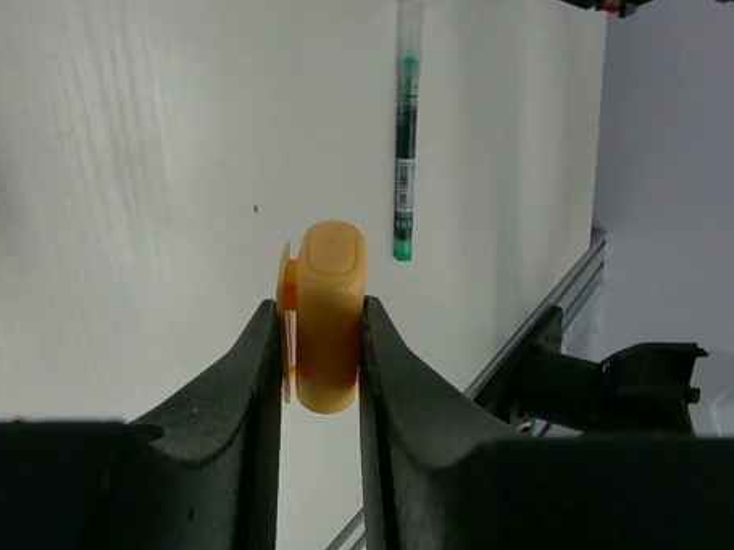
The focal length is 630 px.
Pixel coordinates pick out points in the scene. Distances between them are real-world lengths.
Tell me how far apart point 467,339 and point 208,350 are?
270 millimetres

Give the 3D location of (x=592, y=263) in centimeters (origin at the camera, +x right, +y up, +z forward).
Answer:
(27.2, 1.5, 78.2)

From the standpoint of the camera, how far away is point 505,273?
20.88 inches

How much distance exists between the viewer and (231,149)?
23.8 cm

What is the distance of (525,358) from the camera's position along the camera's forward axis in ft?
1.90

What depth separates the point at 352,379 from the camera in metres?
0.14

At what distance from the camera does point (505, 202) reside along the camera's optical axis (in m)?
0.50

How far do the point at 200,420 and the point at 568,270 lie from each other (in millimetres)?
663

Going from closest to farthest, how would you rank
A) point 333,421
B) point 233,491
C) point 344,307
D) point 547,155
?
1. point 233,491
2. point 344,307
3. point 333,421
4. point 547,155

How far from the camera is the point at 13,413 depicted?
18.3cm

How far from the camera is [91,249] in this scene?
19.5 cm

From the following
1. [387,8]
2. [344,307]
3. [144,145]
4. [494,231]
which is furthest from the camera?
[494,231]

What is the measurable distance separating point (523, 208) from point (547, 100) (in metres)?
0.10

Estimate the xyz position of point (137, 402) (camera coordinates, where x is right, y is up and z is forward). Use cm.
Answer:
(-8.2, -4.5, 22.3)

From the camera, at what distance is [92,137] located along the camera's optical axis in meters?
0.19

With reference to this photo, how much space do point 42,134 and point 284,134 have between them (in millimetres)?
109

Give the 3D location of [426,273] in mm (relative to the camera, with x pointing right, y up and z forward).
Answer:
(37, 1, 404)

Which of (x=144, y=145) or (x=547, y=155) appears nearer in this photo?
(x=144, y=145)

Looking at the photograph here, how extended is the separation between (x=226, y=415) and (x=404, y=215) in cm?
27.9

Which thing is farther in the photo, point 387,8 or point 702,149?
point 702,149

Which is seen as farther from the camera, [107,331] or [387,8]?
[387,8]

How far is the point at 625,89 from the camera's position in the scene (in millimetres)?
744

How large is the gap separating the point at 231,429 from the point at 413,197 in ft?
0.94
